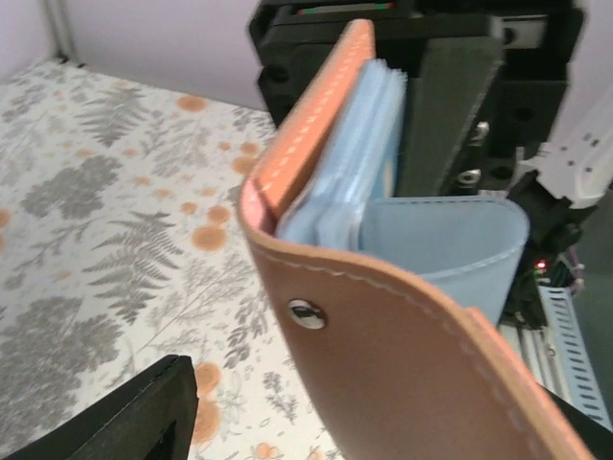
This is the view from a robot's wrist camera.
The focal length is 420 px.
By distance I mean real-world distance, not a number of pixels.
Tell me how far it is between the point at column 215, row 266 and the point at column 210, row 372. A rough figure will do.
5 in
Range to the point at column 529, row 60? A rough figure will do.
5 in
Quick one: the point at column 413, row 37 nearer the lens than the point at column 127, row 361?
yes
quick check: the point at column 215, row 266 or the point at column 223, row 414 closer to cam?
the point at column 223, row 414
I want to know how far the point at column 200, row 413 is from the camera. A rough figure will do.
15 in
